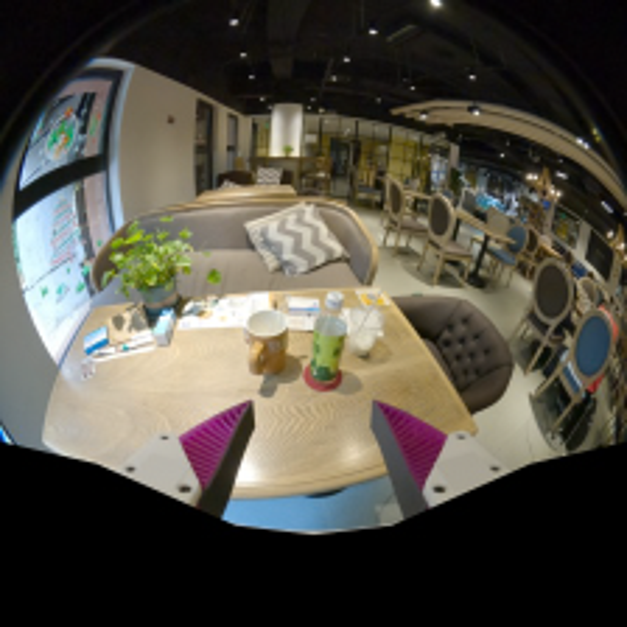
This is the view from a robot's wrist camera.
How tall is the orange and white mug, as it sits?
about 128 mm

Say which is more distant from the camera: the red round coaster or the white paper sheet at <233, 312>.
the white paper sheet

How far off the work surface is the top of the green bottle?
about 210 mm

